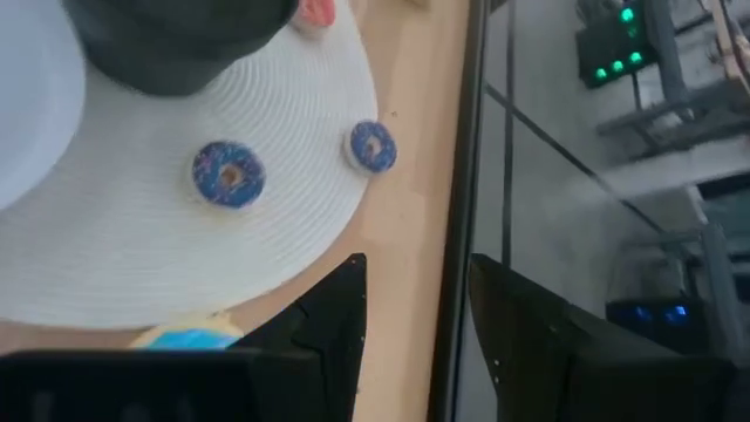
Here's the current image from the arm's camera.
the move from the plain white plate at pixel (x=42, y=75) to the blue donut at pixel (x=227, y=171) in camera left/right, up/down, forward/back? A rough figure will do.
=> 8 centimetres to the right / 5 centimetres down / 4 centimetres forward
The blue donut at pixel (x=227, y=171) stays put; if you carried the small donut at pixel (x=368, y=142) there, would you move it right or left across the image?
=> Left
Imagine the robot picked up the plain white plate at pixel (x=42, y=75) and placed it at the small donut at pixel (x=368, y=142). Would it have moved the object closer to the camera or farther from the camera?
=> Farther
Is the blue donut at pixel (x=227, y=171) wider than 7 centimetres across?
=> No
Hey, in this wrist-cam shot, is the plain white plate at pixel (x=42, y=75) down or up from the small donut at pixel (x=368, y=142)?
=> Up
